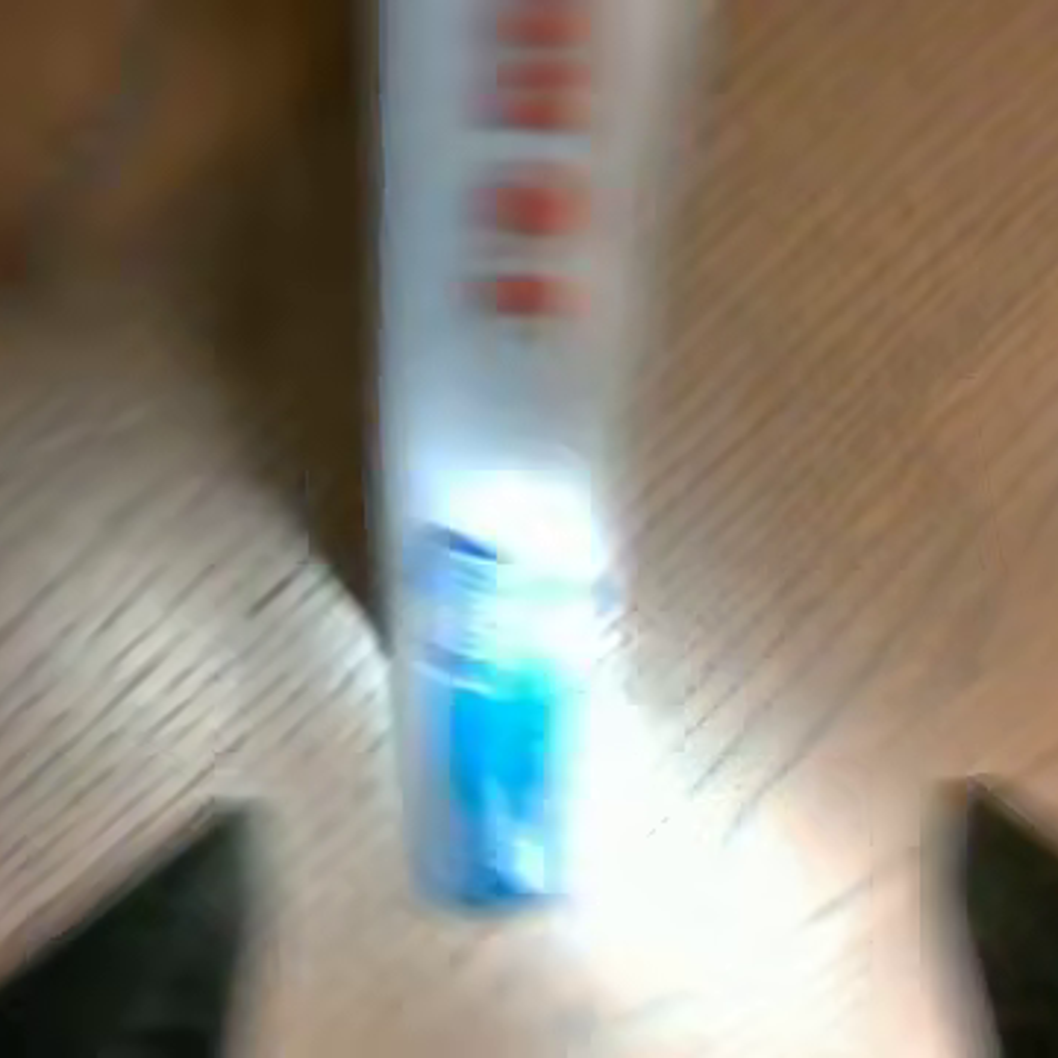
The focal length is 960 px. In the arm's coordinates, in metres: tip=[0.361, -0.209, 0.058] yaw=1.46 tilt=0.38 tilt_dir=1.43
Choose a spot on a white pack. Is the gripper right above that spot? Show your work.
White pack: pixel (489, 530)
Going straight down, the gripper lands at: (427, 576)
Error right in the image ≈ 0.004 m
Error up in the image ≈ 0.017 m
Image right, in the arm's axes = (cos(yaw), sin(yaw)) = (cos(1.46), sin(1.46)) = (0.111, 0.994)
Image up, in the arm's axes = (-sin(yaw), cos(yaw)) = (-0.994, 0.111)
Move = error right * image right + error up * image up = 0.004 * (0.111, 0.994) + 0.017 * (-0.994, 0.111) = (-0.016, 0.006) m
New position = tip + move = (0.361, -0.209) + (-0.016, 0.006) = (0.345, -0.203) m
Length of the move = sqrt((-0.016)^2 + 0.006^2) = 0.017 m
Lined up (within 0.02 m)? 0.017 < 0.02, so yes
